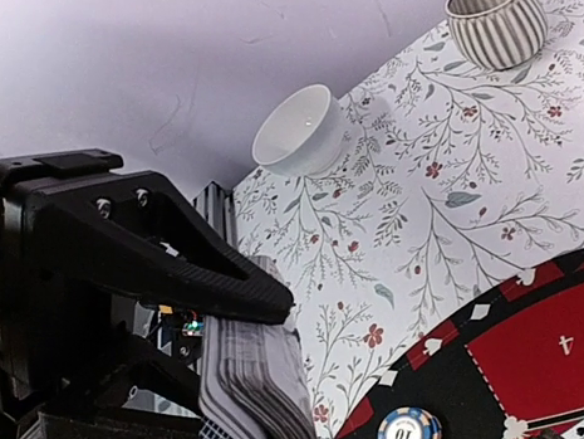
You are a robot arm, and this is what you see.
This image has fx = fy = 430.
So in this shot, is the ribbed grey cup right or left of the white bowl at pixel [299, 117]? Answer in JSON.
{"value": "right"}
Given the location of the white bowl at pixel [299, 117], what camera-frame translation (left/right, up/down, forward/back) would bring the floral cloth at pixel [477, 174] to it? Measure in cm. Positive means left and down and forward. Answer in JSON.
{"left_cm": 16.8, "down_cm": -9.3, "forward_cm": 14.9}
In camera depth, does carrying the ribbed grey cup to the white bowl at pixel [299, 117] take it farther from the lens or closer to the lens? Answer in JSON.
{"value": "farther"}
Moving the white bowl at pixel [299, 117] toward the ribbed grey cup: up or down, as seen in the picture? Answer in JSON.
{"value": "up"}
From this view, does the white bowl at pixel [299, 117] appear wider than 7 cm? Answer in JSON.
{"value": true}
